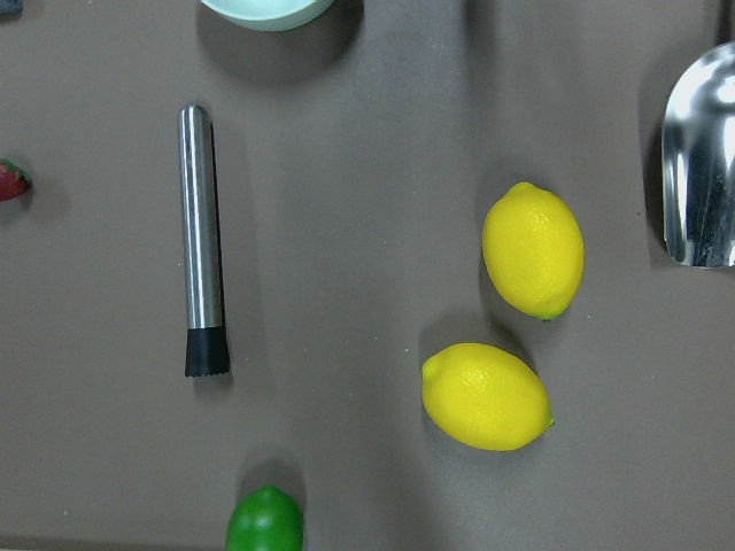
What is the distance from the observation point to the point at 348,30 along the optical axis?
0.415 metres

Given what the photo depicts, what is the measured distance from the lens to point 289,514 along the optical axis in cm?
37.0

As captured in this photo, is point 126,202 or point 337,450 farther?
point 126,202

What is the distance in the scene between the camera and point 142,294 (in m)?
0.421

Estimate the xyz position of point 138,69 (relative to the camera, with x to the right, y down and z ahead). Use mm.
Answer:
(-187, -166, 431)

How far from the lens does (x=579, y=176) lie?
39.1cm

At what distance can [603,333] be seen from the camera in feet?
1.260

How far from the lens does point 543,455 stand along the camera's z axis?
384 mm

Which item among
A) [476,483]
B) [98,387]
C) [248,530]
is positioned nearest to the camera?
[248,530]

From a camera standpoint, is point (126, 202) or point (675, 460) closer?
point (675, 460)

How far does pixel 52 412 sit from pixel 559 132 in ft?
1.481

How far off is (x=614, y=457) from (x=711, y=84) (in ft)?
0.872

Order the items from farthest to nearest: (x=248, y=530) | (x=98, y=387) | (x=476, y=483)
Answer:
(x=98, y=387), (x=476, y=483), (x=248, y=530)

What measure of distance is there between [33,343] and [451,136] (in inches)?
14.63

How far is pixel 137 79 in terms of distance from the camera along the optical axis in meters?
0.431

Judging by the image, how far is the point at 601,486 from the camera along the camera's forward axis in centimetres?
37.9

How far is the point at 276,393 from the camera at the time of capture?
40.6 centimetres

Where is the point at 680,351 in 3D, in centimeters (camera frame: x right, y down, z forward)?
(22.2, 5.6, 37.8)

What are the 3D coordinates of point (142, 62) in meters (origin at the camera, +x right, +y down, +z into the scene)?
(-0.183, -0.172, 0.431)

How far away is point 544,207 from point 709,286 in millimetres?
146

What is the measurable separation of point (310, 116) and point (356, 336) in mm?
175

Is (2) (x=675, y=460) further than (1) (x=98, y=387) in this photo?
No

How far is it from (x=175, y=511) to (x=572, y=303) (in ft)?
1.115
